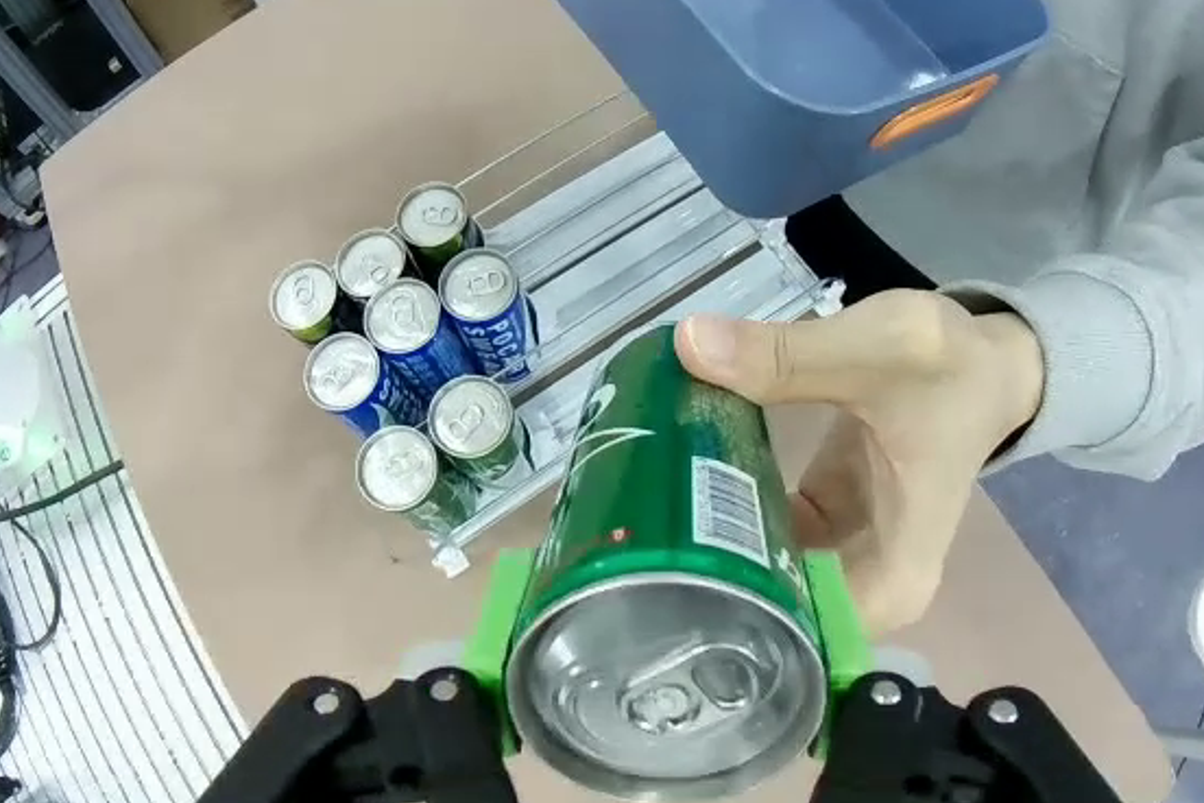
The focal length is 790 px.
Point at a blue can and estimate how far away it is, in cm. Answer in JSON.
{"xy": [422, 345], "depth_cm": 48.1}
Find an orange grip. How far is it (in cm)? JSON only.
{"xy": [945, 105], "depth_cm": 33.7}
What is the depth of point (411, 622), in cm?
55.9
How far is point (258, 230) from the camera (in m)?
0.663
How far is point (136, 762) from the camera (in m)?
0.621
